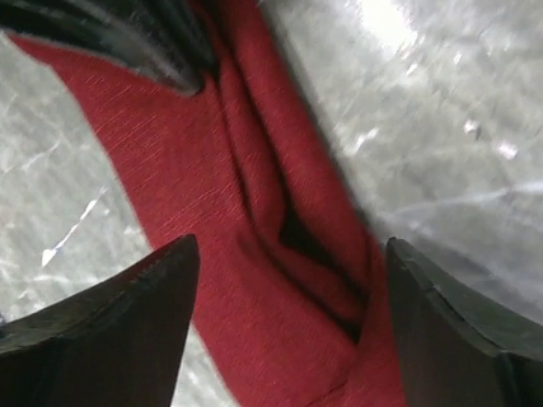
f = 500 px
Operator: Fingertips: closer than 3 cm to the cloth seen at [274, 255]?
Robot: Yep.
